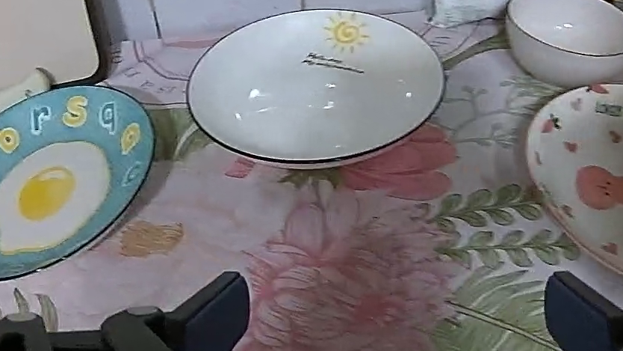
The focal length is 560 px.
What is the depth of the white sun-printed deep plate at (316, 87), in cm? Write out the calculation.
Actual size ≈ 20.1 cm
Edge pixels: (188, 109), (443, 69)
Size in pixels = √((443 - 188)² + (109 - 69)²) = 258 px
Depth = focal length × actual size / size in pixels = 560 × 20.1 / 258 = 43.6 cm
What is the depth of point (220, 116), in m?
0.419
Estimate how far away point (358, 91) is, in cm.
45.8
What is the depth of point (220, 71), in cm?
45.1
